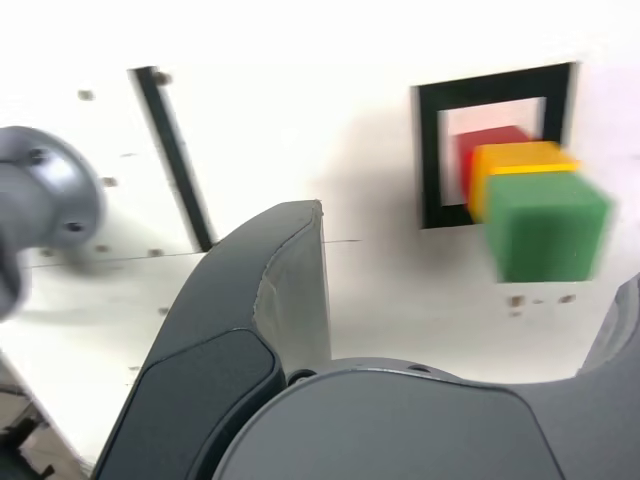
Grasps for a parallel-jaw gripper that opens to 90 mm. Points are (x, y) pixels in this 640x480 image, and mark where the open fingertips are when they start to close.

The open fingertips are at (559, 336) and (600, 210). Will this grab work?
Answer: No

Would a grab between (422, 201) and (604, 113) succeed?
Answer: No

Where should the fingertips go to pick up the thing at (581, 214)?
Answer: [[447, 247], [622, 169]]

